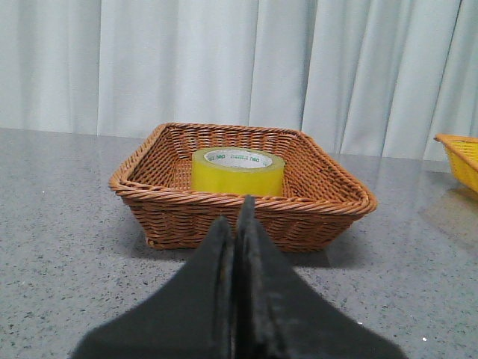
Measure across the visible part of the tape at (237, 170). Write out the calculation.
Real size ≈ 10.3 cm
Edge pixels: (192, 167), (283, 174)
Apparent size = sqrt((283 - 192)^2 + (174 - 167)^2) = 91 px
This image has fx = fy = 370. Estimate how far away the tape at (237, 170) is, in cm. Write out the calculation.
Distance = focal length * real size / apparent size = 370 * 10.3 / 91 = 41.9 cm
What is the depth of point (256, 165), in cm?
46.7
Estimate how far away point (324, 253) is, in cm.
36.5
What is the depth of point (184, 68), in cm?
75.2
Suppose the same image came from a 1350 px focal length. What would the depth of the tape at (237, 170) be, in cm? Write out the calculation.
Distance = focal length * real size / apparent size = 1350 * 10.3 / 91 = 152.8 cm
